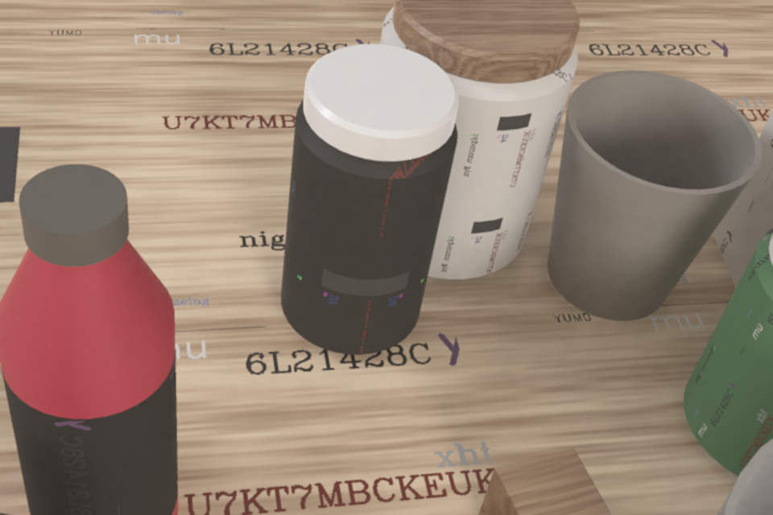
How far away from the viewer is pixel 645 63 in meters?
0.709

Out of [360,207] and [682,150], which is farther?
[682,150]

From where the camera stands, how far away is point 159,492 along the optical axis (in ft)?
1.279

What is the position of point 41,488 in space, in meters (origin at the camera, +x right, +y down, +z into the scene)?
(-0.119, 0.080, 0.372)

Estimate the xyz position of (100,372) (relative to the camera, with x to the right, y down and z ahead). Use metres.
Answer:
(-0.087, 0.035, 0.326)

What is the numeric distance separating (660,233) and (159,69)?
1.037 feet

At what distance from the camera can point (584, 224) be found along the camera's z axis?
500 millimetres

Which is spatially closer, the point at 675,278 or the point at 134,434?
the point at 134,434

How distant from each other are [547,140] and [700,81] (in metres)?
0.251

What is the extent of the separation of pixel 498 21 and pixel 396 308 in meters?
0.133

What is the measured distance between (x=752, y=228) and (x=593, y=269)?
96mm

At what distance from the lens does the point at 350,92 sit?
1.385 feet

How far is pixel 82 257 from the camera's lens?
306 mm

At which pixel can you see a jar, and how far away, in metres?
[496, 115], 0.465 metres

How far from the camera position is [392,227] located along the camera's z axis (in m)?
0.439

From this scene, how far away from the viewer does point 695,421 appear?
0.483 meters

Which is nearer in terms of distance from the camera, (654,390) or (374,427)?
(374,427)

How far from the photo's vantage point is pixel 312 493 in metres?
0.445
